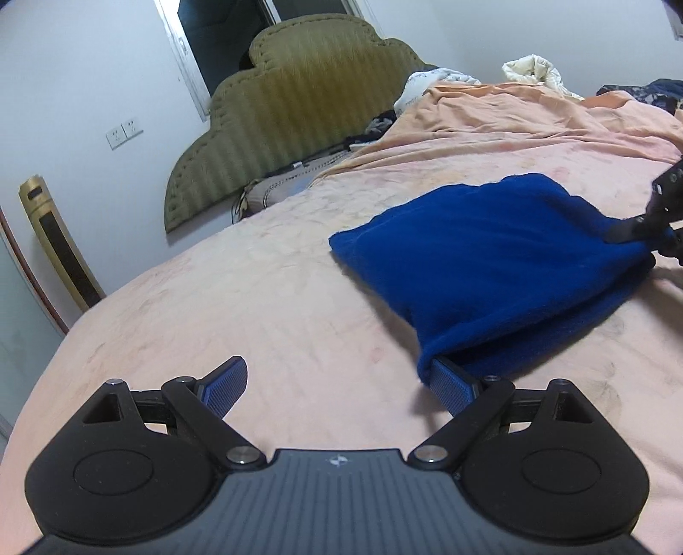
the depth at the spot at pixel x=450, y=220? Round it. Spell it out. Answer: Twenty-seven centimetres
How far are the spot at pixel x=450, y=220 and the spot at pixel x=527, y=60 from each other? Round it. Spell it out. Answer: Eighty-four centimetres
how far is the spot at pixel x=497, y=69 from the spot at pixel x=315, y=67 in real life
Round it. Spell it out. Answer: One hundred twenty-six centimetres
Find the distance between the spot at pixel x=551, y=369 and the spot at pixel x=520, y=403. Round it. Spell it out. Answer: Ten centimetres
Need depth of the spot at pixel x=520, y=403 from the camera. Round it. Spell it out. Answer: Eight centimetres
